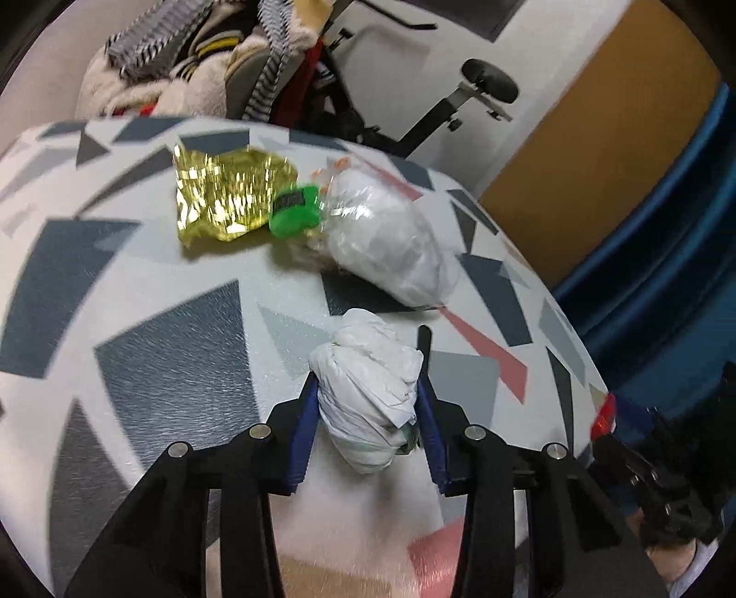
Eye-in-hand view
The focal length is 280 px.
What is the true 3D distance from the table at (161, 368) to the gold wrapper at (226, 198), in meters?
0.13m
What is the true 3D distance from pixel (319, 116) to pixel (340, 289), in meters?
0.95m
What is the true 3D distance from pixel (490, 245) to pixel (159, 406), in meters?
0.46m
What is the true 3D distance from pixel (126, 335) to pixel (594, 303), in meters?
0.82m
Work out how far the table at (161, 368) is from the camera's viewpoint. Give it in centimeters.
13cm
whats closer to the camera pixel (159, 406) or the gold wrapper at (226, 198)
pixel (159, 406)
